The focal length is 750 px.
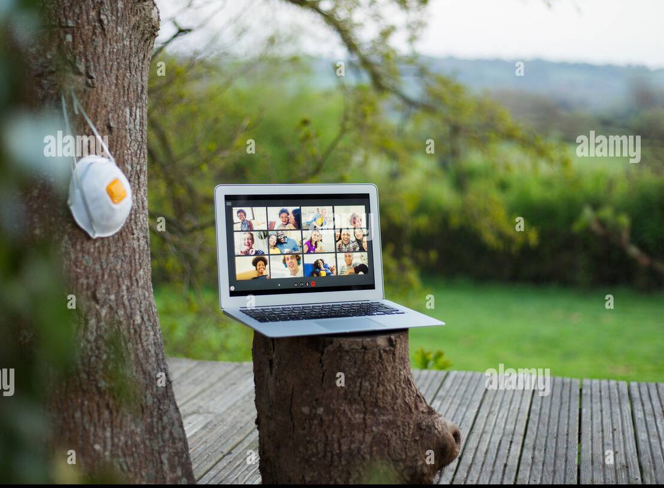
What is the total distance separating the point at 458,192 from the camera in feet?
26.9

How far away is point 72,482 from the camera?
79 cm

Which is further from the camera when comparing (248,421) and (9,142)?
(248,421)

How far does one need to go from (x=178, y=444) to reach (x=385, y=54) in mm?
3285

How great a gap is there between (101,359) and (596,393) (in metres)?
3.13

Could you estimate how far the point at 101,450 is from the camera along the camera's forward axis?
192 centimetres

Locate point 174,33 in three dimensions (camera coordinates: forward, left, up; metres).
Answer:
(3.74, 0.78, 1.05)

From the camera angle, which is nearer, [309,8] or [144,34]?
[144,34]

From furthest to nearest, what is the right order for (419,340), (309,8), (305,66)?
(419,340), (305,66), (309,8)

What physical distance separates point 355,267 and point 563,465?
44.7 inches

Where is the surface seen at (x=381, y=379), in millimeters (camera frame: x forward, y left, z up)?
(2100, -138, -382)

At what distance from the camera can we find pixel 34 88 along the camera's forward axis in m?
1.45

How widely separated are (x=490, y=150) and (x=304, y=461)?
11.4ft

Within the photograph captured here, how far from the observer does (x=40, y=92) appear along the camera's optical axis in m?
1.78

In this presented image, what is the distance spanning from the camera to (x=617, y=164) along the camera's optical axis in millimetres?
8137

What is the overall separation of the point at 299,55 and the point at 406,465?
12.3 feet

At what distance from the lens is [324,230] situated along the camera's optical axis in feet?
7.99

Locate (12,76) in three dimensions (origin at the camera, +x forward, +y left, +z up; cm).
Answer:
(63, 27, 14)

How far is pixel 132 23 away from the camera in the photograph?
2.10 m

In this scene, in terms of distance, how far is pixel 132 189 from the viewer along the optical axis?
2.13 metres

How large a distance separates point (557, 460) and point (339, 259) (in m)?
1.20

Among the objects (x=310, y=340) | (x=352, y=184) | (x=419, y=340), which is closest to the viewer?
(x=310, y=340)

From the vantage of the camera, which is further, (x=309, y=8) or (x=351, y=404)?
(x=309, y=8)
